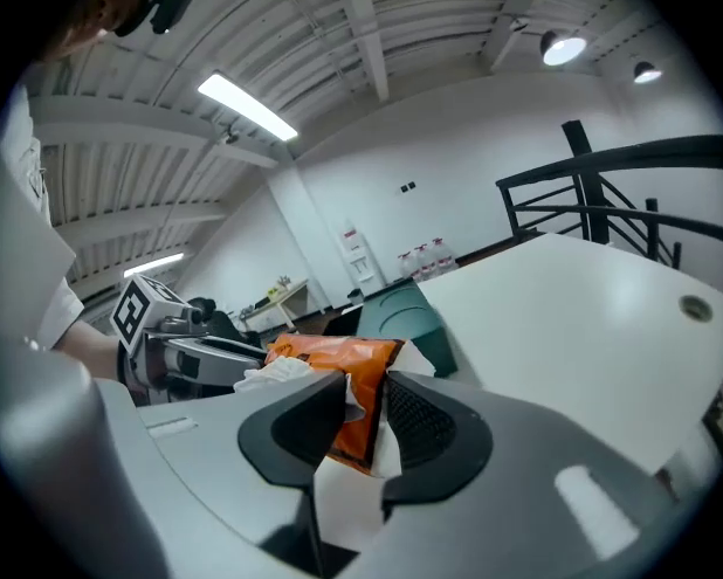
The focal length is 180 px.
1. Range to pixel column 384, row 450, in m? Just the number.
0.19
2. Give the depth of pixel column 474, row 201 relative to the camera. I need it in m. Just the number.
2.01
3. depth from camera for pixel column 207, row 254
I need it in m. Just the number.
3.20
